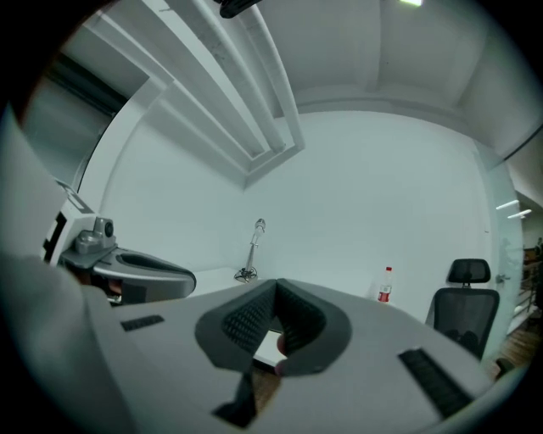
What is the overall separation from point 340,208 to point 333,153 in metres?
0.468

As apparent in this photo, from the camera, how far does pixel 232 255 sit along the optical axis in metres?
1.061

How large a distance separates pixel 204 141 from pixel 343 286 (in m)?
1.345

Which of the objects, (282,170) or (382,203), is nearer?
(382,203)

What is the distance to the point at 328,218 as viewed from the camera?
0.830 meters

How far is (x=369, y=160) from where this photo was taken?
79.8 cm

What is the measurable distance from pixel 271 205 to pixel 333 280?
0.715m

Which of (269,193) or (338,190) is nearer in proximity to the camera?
(338,190)

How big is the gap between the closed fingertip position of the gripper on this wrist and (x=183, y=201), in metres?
0.800

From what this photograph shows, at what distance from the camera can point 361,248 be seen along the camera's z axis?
2.302 feet

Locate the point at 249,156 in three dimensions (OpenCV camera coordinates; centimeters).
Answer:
(-24.6, -59.9, 121.4)

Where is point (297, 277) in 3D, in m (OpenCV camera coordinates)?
(0.163, 0.421, 0.811)

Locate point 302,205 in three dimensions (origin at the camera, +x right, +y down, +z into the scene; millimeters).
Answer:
(214, -74, 927)

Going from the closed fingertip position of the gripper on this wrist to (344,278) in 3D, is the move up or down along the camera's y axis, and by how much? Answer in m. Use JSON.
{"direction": "down", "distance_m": 0.344}

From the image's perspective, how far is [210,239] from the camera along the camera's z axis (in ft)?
2.871

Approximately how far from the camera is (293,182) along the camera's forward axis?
100.4 centimetres

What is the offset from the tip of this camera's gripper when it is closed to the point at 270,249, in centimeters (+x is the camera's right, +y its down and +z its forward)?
(-1.6, 20.2, 83.3)

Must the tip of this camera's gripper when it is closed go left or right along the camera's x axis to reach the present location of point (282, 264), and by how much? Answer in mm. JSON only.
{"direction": "right", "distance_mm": 69}

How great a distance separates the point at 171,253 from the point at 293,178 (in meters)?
1.003

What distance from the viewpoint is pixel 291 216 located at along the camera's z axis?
94.1 cm

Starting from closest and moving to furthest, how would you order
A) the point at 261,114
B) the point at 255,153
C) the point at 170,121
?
the point at 170,121
the point at 261,114
the point at 255,153

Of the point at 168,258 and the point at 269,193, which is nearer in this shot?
the point at 168,258

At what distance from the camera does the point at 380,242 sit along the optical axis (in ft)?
2.172

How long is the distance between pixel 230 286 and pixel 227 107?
1219mm

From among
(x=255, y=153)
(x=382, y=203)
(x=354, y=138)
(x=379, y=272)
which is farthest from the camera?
(x=255, y=153)

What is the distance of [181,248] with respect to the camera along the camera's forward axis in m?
0.675

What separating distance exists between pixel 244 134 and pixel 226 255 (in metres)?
1.082
